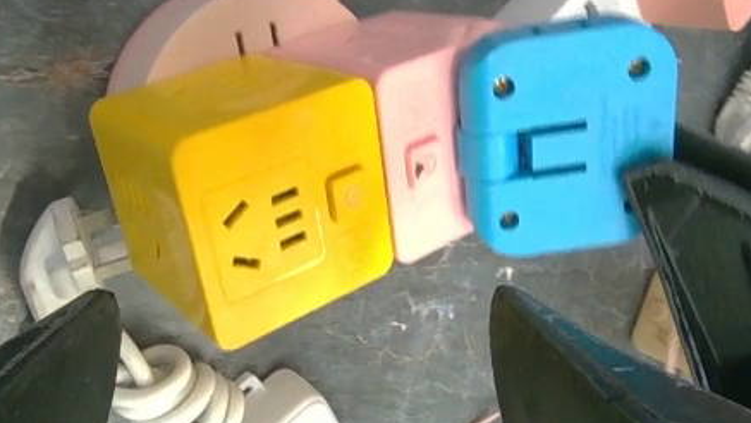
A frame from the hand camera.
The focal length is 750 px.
Suppose this picture is shown in a mirrored, selfie-style preview. Does the yellow socket cube located at column 250, row 205 appear on the right or left side of the pink socket cube located at column 413, row 152?
right

Which side edge of the frame is the yellow socket cube located at column 250, row 205 closest to: left or right?
left

